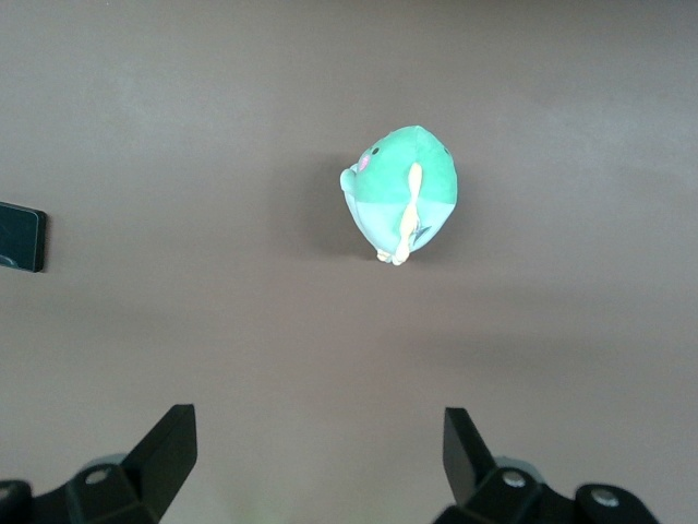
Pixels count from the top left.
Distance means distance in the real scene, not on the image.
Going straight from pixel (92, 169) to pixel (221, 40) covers 24 cm.
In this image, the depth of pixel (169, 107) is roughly 55 cm.
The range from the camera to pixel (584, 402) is 62 cm.
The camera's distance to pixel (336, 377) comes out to 61 cm.
